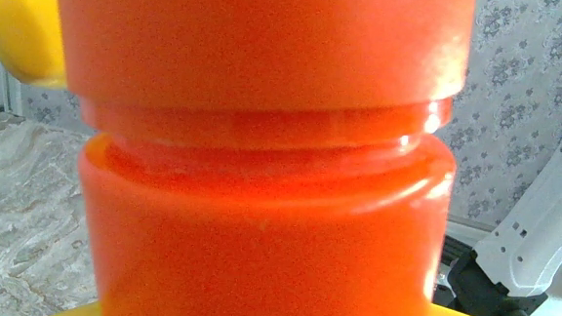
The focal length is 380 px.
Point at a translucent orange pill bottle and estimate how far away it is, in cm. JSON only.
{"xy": [265, 78], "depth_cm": 4.2}
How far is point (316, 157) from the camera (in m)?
0.047
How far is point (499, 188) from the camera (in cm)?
73.6
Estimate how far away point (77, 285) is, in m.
0.430
